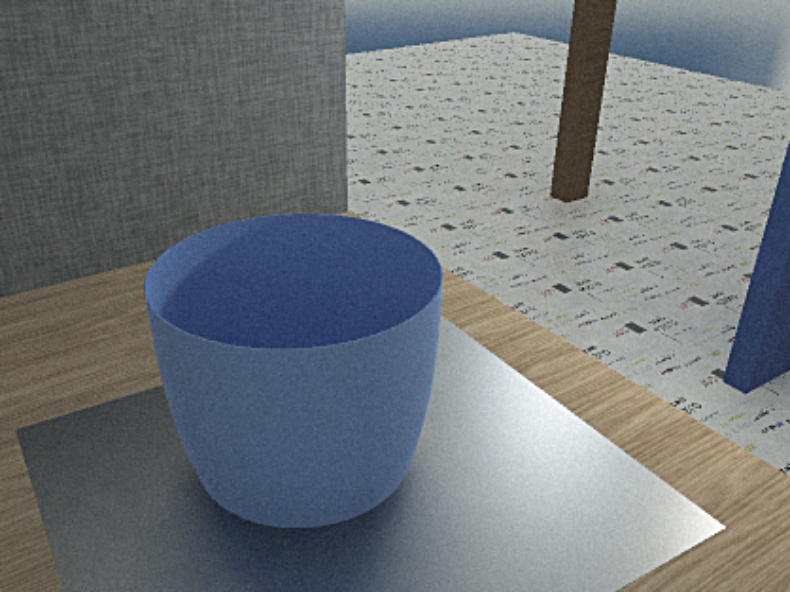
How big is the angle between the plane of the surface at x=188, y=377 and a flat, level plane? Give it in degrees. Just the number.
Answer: 88
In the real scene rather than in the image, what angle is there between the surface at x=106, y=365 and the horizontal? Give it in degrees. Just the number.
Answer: 0
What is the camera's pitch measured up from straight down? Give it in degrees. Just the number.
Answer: 61
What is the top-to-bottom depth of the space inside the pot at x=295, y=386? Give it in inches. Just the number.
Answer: 7.4
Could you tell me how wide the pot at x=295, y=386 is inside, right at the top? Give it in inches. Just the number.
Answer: 9.5
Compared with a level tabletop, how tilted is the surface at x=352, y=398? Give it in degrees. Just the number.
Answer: 88
